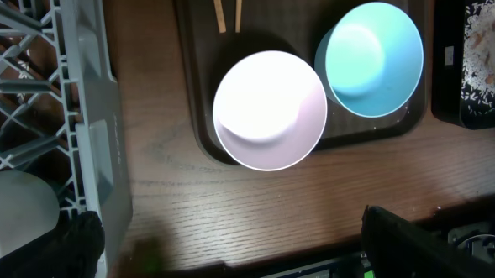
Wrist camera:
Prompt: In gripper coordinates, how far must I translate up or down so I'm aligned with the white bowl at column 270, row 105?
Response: down by 4.3 centimeters

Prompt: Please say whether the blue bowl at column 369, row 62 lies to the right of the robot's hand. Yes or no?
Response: yes

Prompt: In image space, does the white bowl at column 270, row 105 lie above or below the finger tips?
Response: above

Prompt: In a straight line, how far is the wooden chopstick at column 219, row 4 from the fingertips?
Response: approx. 25.5 centimeters

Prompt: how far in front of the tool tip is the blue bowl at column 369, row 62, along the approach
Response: approx. 26.5 centimeters

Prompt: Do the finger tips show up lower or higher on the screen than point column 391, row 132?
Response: lower

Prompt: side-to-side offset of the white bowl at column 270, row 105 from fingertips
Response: right by 4.9 centimeters

